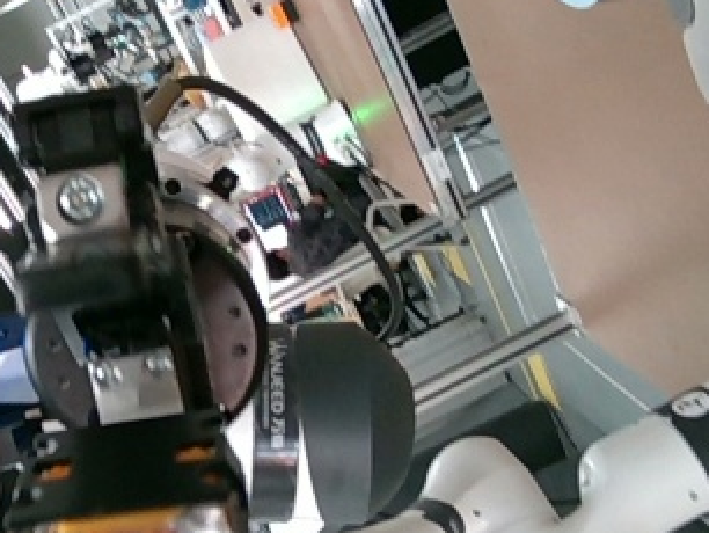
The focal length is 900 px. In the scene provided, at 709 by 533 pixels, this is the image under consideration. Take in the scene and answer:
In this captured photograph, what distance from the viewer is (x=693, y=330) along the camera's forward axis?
1.20 m

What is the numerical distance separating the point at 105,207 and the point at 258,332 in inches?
4.20

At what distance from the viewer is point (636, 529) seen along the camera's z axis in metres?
0.90

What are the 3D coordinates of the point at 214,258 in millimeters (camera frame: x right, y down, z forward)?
(-42, -2, 263)

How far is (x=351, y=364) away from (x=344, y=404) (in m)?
0.02

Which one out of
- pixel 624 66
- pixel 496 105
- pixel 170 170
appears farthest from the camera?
pixel 496 105

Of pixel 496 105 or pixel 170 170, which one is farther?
pixel 496 105

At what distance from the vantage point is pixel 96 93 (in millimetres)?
188

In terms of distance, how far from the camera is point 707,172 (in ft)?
3.19

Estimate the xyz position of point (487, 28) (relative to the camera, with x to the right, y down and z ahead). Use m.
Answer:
(0.189, -0.346, 1.362)

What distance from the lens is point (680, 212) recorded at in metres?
1.07

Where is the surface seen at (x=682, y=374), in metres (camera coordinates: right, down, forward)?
(0.453, 0.153, 1.311)

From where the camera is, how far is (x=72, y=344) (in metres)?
0.17

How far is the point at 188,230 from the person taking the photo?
260 mm

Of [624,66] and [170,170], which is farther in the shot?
[624,66]

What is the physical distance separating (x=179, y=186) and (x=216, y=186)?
0.063 feet

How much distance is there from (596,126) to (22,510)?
112.7 cm

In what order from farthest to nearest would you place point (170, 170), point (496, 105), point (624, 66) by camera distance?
point (496, 105), point (624, 66), point (170, 170)

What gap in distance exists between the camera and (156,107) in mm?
298

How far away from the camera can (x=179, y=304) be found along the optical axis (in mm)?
182

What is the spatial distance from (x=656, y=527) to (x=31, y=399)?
0.80m

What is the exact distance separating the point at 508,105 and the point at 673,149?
462 millimetres
